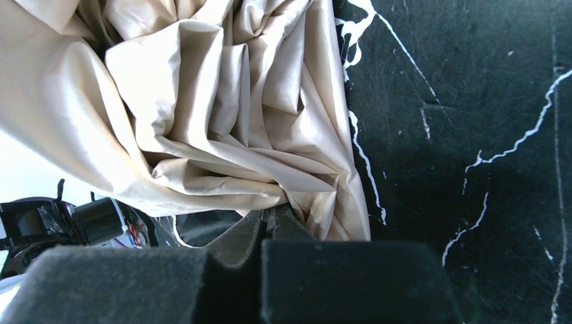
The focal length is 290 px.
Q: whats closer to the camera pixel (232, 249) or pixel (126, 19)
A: pixel (232, 249)
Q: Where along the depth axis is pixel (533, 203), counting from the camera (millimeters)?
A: 76 mm
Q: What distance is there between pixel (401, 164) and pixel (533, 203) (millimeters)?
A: 37 mm
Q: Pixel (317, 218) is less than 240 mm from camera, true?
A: yes
